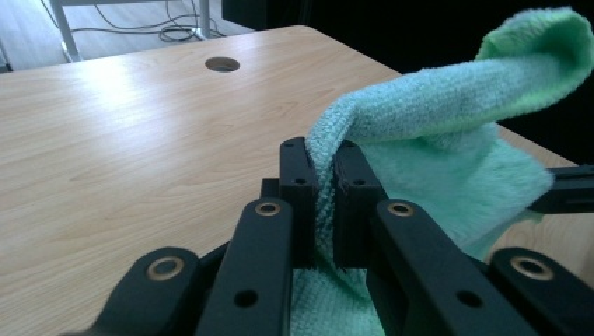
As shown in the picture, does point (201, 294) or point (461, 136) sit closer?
point (201, 294)

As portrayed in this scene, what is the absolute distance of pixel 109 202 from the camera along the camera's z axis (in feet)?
0.791

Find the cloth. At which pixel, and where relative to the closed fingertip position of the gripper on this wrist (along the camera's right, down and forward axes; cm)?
[422,114], offset (4.5, -1.7, 1.2)

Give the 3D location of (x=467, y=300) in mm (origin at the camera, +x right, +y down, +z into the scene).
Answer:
(29, 23, 52)

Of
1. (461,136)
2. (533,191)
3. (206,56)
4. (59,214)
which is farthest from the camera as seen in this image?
(206,56)

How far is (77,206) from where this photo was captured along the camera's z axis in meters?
0.234

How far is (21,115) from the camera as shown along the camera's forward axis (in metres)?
0.299

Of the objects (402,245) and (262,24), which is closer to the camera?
(402,245)

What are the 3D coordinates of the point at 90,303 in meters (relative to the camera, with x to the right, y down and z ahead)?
(-0.128, 0.083, 0.186)

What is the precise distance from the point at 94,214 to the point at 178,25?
2100mm

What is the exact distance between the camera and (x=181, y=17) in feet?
6.845

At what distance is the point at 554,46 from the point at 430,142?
0.062m

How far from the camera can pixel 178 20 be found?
2.052 meters

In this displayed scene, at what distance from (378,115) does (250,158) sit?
0.201 metres

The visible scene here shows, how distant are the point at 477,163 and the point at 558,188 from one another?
76 mm

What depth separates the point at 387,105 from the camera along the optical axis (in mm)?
118

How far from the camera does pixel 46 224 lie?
0.219 meters

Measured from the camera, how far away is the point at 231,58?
1.505ft
